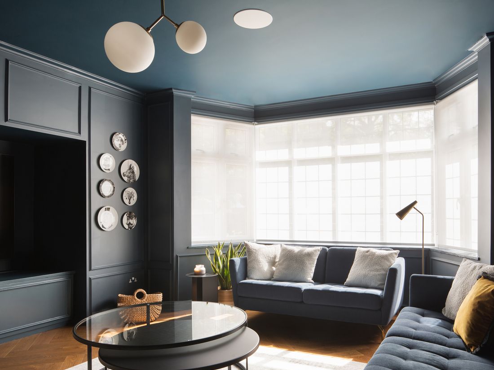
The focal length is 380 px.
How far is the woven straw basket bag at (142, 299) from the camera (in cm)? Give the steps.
Edge pixels: (117, 306), (161, 306)
True span ≈ 30.5 cm
Apparent span = 161 - 117 = 44 px
Depth = focal length * true span / apparent span = 380 * 30.5 / 44 = 263.4 cm
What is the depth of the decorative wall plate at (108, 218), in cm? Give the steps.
Edge pixels: (107, 206), (107, 231)
True span ≈ 29.0 cm
Apparent span = 231 - 206 = 25 px
Depth = focal length * true span / apparent span = 380 * 29.0 / 25 = 440.8 cm
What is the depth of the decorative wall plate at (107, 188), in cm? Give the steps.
Edge pixels: (106, 179), (106, 198)
True span ≈ 21.5 cm
Apparent span = 198 - 179 = 19 px
Depth = focal length * true span / apparent span = 380 * 21.5 / 19 = 430.0 cm
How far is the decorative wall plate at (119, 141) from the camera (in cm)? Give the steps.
Edge pixels: (119, 132), (119, 151)
True span ≈ 22.5 cm
Apparent span = 151 - 132 = 19 px
Depth = focal length * true span / apparent span = 380 * 22.5 / 19 = 450.0 cm
